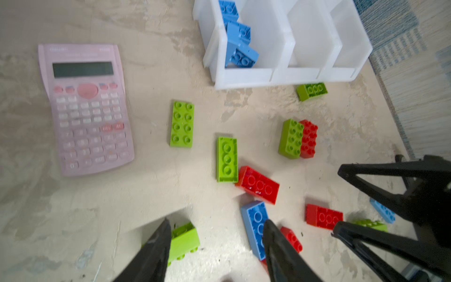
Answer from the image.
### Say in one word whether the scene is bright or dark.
Bright

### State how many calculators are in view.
Just one

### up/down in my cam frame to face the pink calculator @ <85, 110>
up

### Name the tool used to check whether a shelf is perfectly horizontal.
A spirit level

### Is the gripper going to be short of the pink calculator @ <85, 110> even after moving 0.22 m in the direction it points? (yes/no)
no

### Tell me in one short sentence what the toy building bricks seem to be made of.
They seem to be made of hard plastic.

